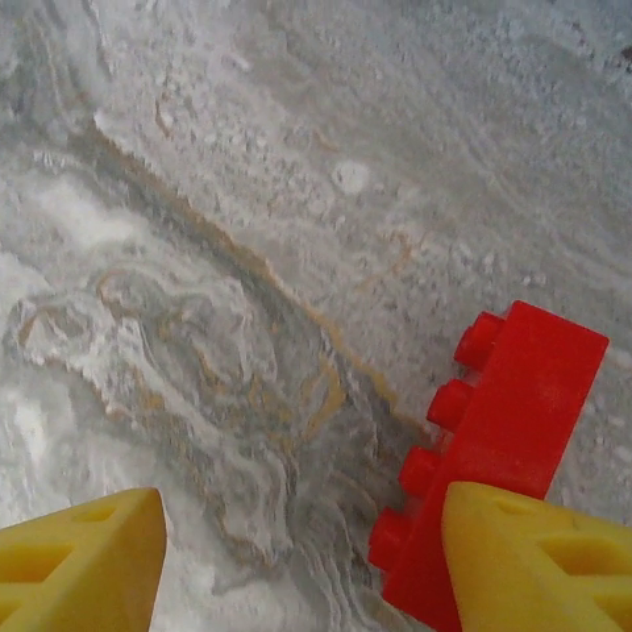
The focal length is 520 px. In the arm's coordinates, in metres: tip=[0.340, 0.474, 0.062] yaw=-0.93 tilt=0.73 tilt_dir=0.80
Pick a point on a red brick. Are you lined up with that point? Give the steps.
Red brick: at (510, 421)
Going straight down, the gripper lands at: (328, 496)
Offset right in the picture ≈ 0.039 m
Offset up in the picture ≈ 0.016 m
Picture right, in the arm's axes = (cos(yaw), sin(yaw)) = (cos(-0.93), sin(-0.93)) = (0.598, -0.802)
Picture up, in the arm's axes = (-sin(yaw), cos(yaw)) = (0.802, 0.598)
Move = offset right × picture right + offset up × picture up = 0.039 × (0.598, -0.802) + 0.016 × (0.802, 0.598) = (0.036, -0.022) m
New position = tip + move = (0.340, 0.474) + (0.036, -0.022) = (0.376, 0.452) m
Distance to move = √(0.036² + (-0.022)²) = 0.042 m
Lined up (within 0.02 m)? 0.042 ≥ 0.02, so no
